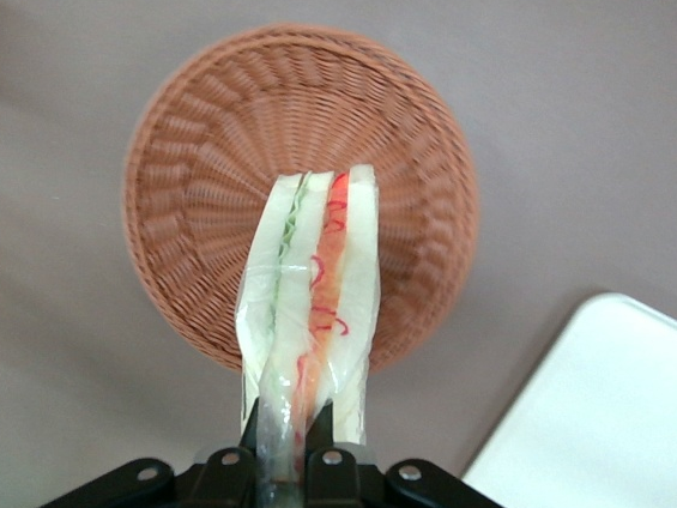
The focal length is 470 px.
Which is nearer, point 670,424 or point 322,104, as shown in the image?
point 322,104

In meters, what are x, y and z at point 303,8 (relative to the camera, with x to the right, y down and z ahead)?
(-0.029, -0.205, 0.395)

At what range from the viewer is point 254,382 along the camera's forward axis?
0.149 metres

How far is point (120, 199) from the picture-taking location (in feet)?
1.457

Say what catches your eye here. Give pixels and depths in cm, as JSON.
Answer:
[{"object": "sandwich", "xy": [309, 295], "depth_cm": 16.4}, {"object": "basket", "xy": [203, 158], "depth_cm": 41.7}, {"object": "tray", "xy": [615, 421], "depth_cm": 44.2}]

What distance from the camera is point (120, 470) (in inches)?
4.23

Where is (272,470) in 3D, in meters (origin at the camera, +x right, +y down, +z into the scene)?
(-0.018, 0.060, 0.127)

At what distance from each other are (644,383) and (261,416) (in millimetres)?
433

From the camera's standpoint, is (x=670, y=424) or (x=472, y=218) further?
(x=670, y=424)

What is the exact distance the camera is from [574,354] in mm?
432

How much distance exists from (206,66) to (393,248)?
21.2 centimetres

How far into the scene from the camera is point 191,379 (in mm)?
477

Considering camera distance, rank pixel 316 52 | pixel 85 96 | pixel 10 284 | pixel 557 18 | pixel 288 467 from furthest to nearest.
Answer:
pixel 10 284, pixel 85 96, pixel 557 18, pixel 316 52, pixel 288 467

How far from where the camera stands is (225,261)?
1.422 feet

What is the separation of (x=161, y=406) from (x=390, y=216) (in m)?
0.316

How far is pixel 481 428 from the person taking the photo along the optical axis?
0.457 meters

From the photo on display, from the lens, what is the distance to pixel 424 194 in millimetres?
400

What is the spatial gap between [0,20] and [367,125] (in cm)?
34.5
